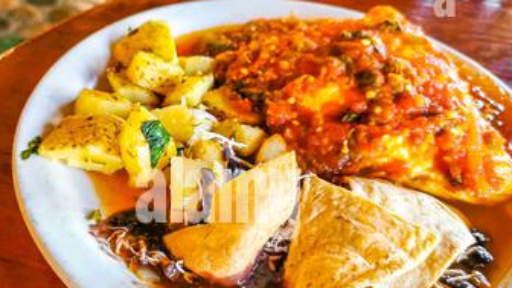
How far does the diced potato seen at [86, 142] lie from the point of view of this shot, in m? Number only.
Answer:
0.503
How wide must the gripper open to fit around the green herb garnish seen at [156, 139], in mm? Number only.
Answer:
12
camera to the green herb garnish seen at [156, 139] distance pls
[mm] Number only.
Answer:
500
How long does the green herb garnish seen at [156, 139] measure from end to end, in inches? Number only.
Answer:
0.9
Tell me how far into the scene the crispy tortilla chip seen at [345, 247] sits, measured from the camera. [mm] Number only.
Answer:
470
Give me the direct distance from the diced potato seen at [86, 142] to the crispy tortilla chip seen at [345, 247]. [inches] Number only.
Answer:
5.6
